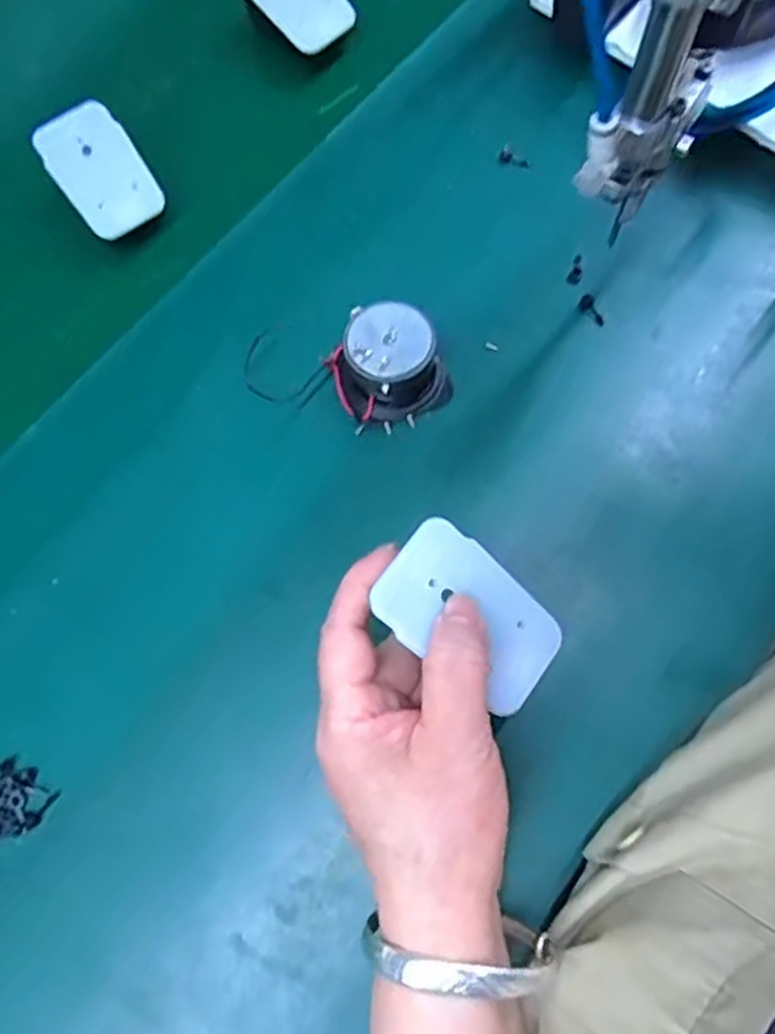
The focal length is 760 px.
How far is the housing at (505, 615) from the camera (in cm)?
27.6
